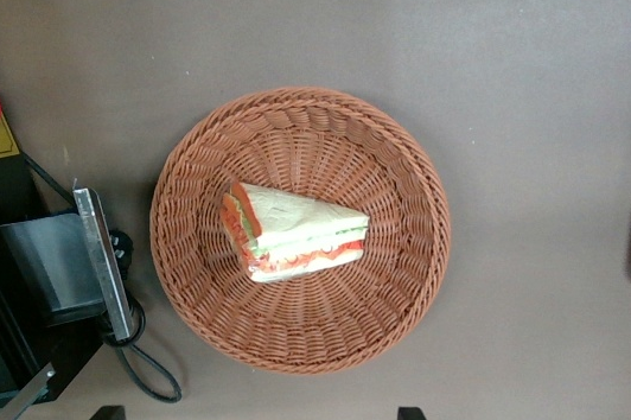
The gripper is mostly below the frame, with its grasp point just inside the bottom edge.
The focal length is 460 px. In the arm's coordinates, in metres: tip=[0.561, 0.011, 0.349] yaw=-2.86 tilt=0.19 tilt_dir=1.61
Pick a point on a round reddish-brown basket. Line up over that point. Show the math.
Round reddish-brown basket: pixel (202, 296)
Where the gripper would land: (296, 228)
Gap right in the image ≈ -0.108 m
Gap up in the image ≈ -0.099 m
Image right, in the arm's axes = (cos(yaw), sin(yaw)) = (cos(-2.86), sin(-2.86)) = (-0.961, -0.278)
Image up, in the arm's axes = (-sin(yaw), cos(yaw)) = (0.278, -0.961)
Move = gap right * image right + gap up * image up = -0.108 * (-0.961, -0.278) + (-0.099) * (0.278, -0.961) = (0.076, 0.125) m
Target = tip + move = (0.561, 0.011) + (0.076, 0.125) = (0.637, 0.136) m
Distance to move = sqrt(0.076^2 + 0.125^2) = 0.146 m
Lined up to begin with (within 0.02 m)? 0.146 >= 0.02, so no
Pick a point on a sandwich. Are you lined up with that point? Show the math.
Sandwich: pixel (297, 233)
Where the gripper would land: (296, 228)
Gap right in the image ≈ 0.000 m
Gap up in the image ≈ -0.003 m
Image right, in the arm's axes = (cos(yaw), sin(yaw)) = (cos(-2.86), sin(-2.86)) = (-0.961, -0.278)
Image up, in the arm's axes = (-sin(yaw), cos(yaw)) = (0.278, -0.961)
Move = gap right * image right + gap up * image up = 0.000 * (-0.961, -0.278) + (-0.003) * (0.278, -0.961) = (-0.001, 0.003) m
Target = tip + move = (0.561, 0.011) + (-0.001, 0.003) = (0.560, 0.014) m
Distance to move = sqrt((-0.001)^2 + 0.003^2) = 0.003 m
Lined up (within 0.02 m)? 0.003 < 0.02, so yes
